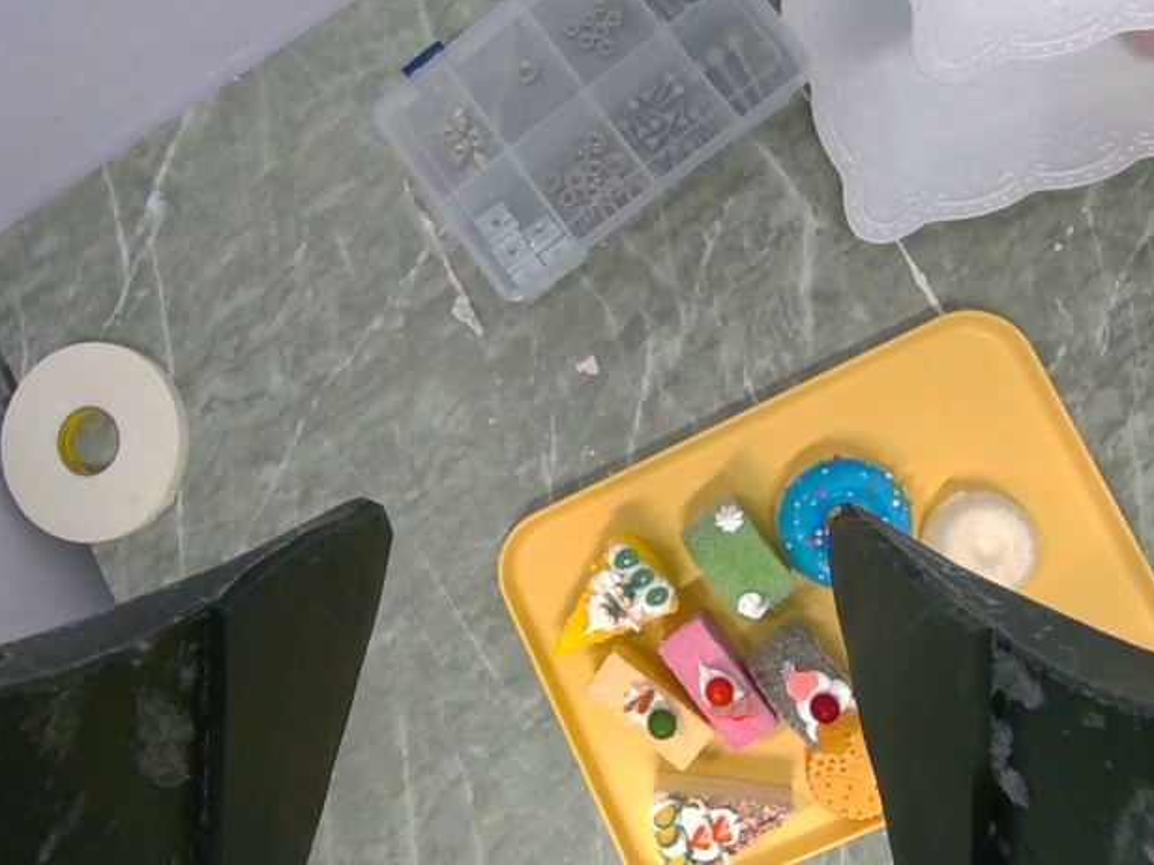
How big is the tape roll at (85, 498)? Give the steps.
True size ~ 12.1 cm
Opposite edges: (94, 343), (94, 542)
Size in the image = 542 - 343 = 199 px
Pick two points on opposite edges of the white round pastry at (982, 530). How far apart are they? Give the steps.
True size ~ 5.3 cm
Opposite edges: (935, 507), (1037, 558)
Size in the image = sqrt((1037 - 935)**2 + (558 - 507)**2) = 114 px
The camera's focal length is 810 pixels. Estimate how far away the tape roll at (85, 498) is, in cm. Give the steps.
Depth = focal length * true size / size in the image = 810 * 12.1 / 199 = 49.3 cm
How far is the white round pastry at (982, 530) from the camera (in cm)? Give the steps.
Depth = focal length * true size / size in the image = 810 * 5.3 / 114 = 37.7 cm
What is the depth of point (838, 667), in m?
0.394
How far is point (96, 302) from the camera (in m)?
0.501
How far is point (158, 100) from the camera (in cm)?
49.2
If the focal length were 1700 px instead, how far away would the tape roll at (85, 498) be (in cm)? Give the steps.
Depth = focal length * true size / size in the image = 1700 * 12.1 / 199 = 103.4 cm
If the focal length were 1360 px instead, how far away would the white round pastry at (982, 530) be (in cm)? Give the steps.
Depth = focal length * true size / size in the image = 1360 * 5.3 / 114 = 63.2 cm
